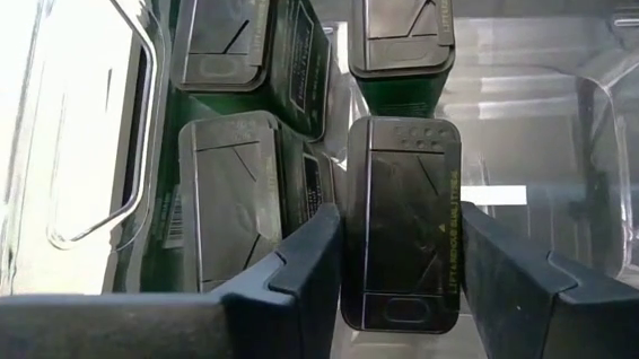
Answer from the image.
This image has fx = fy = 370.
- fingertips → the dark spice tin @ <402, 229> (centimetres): 1.6
